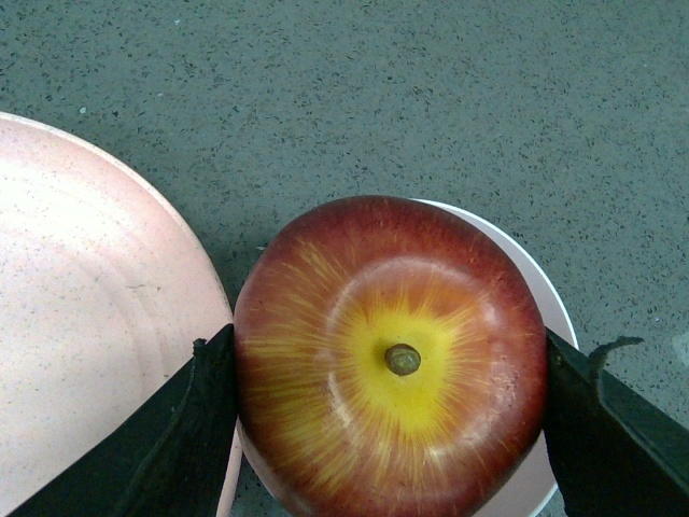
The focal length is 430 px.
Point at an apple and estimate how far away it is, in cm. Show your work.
Position in the image: (391, 331)
Opposite edges: (236, 356), (545, 356)
Span in pixels = 545 − 236 = 309 px
Real span ≈ 6.3 cm
Depth = focal length × real span ÷ span in pixels = 430 × 6.3 ÷ 309 = 8.8 cm
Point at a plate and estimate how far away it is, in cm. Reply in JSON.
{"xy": [111, 288], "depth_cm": 16.9}
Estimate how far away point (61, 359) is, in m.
0.159
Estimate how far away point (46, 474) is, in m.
0.147
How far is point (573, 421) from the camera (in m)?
0.077
